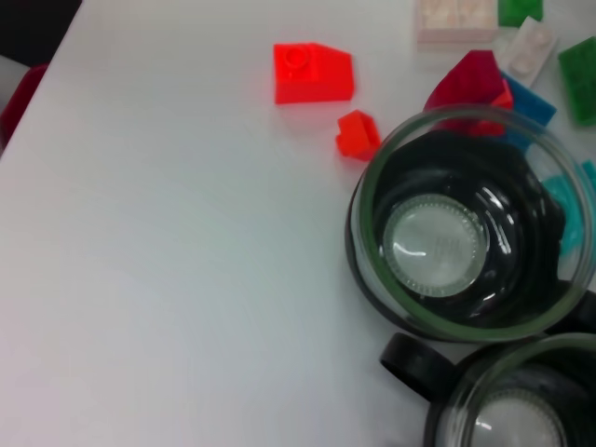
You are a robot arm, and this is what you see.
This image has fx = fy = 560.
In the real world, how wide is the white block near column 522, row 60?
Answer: 16mm
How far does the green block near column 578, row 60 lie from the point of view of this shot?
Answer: 231mm
